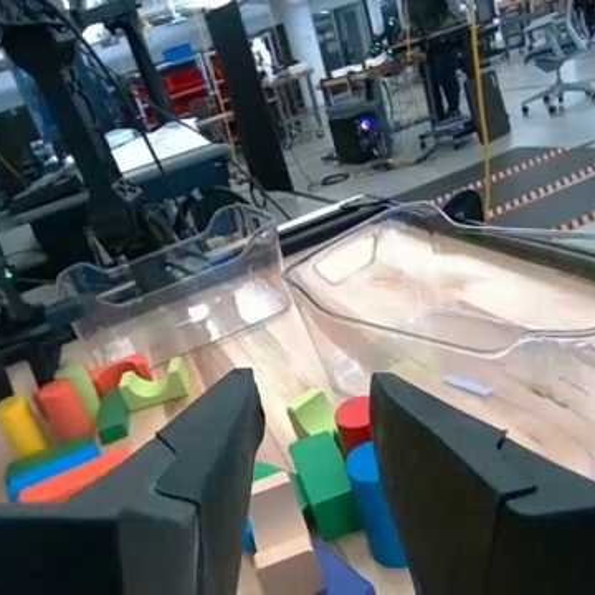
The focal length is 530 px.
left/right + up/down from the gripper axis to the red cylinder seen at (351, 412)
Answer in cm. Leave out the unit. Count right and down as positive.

[4.0, 11.8]

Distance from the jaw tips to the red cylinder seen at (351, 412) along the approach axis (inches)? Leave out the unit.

7.0

